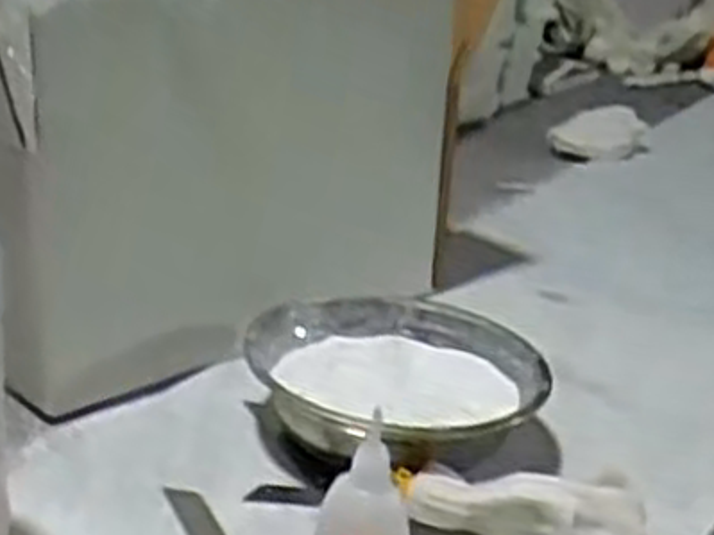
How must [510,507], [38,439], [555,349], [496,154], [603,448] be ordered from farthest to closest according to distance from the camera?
[496,154], [555,349], [603,448], [38,439], [510,507]

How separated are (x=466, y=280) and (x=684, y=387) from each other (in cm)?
20.5

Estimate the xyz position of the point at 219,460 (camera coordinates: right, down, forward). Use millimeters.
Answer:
(-75, 105, 684)

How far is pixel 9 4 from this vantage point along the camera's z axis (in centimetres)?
72.6

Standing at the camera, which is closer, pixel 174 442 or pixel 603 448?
pixel 174 442

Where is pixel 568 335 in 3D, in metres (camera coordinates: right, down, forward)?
(0.163, 0.053, 0.977)

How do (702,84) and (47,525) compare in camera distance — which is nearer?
(47,525)

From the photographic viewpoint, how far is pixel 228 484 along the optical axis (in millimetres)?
662

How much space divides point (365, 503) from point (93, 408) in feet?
0.774

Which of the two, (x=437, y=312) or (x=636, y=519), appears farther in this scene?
(x=437, y=312)

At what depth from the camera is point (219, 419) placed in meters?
0.733

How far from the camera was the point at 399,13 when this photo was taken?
2.790 ft

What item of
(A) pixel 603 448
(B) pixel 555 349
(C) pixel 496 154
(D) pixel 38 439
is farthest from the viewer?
(C) pixel 496 154

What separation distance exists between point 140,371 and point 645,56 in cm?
148.9

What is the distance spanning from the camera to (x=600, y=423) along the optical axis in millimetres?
781

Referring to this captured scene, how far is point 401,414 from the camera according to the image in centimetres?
73.1

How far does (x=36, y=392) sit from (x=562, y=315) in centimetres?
41.7

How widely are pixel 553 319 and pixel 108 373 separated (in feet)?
1.217

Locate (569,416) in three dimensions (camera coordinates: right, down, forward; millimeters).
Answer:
(132, 92, 783)

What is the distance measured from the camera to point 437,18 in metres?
0.884

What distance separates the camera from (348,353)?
2.534ft

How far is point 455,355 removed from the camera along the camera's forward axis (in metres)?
0.776

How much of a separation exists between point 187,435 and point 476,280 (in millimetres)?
340
